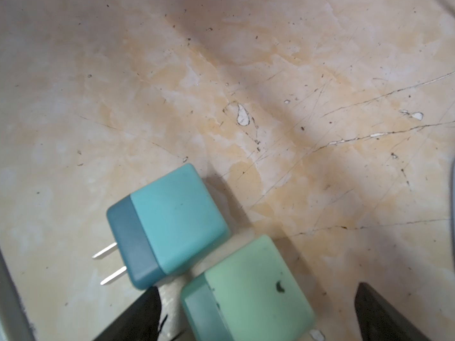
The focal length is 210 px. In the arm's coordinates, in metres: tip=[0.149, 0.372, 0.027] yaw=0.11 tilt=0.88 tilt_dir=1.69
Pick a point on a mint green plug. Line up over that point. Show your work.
Mint green plug: at (250, 309)
Going straight down, the gripper lands at: (255, 301)
Offset right in the picture ~ -0.002 m
Offset up in the picture ~ -0.002 m
Picture right, in the arm's axes = (cos(yaw), sin(yaw)) = (cos(0.11), sin(0.11)) = (0.994, 0.110)
Picture up, in the arm's axes = (-sin(yaw), cos(yaw)) = (-0.110, 0.994)
Move = offset right * picture right + offset up * picture up = -0.002 * (0.994, 0.110) + (-0.002) * (-0.110, 0.994) = (-0.002, -0.002) m
New position = tip + move = (0.149, 0.372) + (-0.002, -0.002) = (0.147, 0.370) m
Length of the move = sqrt((-0.002)**2 + (-0.002)**2) = 0.003 m
Lined up to begin with (within 0.02 m)? 0.003 < 0.02, so yes
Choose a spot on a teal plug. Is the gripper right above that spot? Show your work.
Teal plug: at (173, 219)
Going straight down, the gripper lands at: (255, 301)
Offset right in the picture ~ -0.038 m
Offset up in the picture ~ 0.031 m
Picture right, in the arm's axes = (cos(yaw), sin(yaw)) = (cos(0.11), sin(0.11)) = (0.994, 0.110)
Picture up, in the arm's axes = (-sin(yaw), cos(yaw)) = (-0.110, 0.994)
Move = offset right * picture right + offset up * picture up = -0.038 * (0.994, 0.110) + 0.031 * (-0.110, 0.994) = (-0.041, 0.027) m
New position = tip + move = (0.149, 0.372) + (-0.041, 0.027) = (0.108, 0.399) m
Length of the move = sqrt((-0.041)**2 + 0.027**2) = 0.049 m
Lined up (within 0.02 m)? 0.049 >= 0.02, so no
